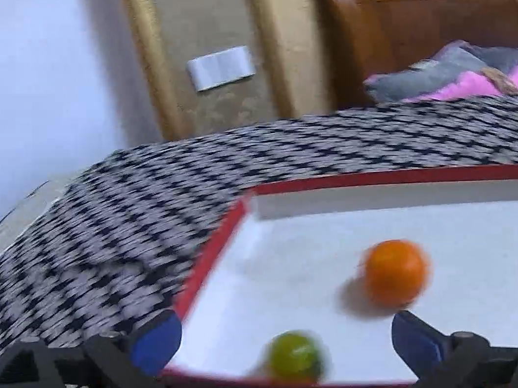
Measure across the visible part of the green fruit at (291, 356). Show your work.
True span ≈ 2.8 cm
Opposite edges: (267, 356), (321, 357)
Span in pixels = √((321 − 267)² + (357 − 356)²) = 54 px
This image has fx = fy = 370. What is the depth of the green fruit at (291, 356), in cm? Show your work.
Distance from the camera = focal length × true span / span in pixels = 370 × 2.8 / 54 = 19.2 cm
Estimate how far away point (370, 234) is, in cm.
29.1
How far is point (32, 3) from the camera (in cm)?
63.4
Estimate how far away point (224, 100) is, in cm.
97.2
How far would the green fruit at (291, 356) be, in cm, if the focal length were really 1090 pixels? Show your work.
Distance from the camera = focal length × true span / span in pixels = 1090 × 2.8 / 54 = 56.5 cm
